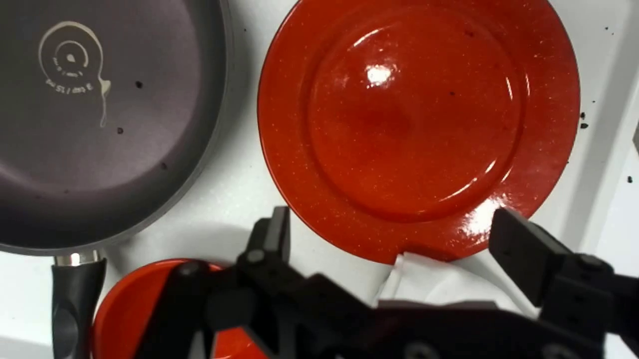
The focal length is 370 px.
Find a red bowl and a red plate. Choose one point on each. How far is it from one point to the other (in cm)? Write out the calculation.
Red bowl: pixel (125, 310), depth ≈ 31.6 cm
Red plate: pixel (418, 101), depth ≈ 30.7 cm
Gap across the image ≈ 30.8 cm
Depth gap = 31.6 − 30.7 = 0.9 cm
Distance = √(gap across the image² + depth gap²) = √(30.8² + 0.9²) = 30.8 cm
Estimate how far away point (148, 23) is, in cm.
31.6
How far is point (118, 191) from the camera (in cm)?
33.2
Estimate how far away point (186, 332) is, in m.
0.082
